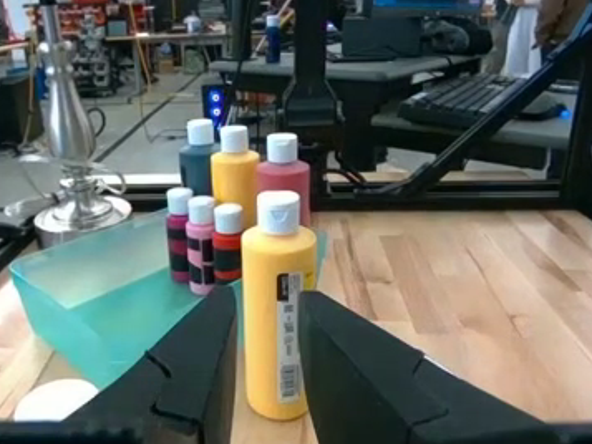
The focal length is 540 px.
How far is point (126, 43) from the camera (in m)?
4.57
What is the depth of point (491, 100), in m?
0.92
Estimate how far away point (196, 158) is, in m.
0.55
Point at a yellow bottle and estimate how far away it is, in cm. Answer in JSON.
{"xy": [277, 242], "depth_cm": 34.5}
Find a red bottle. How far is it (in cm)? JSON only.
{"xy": [282, 171], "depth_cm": 47.7}
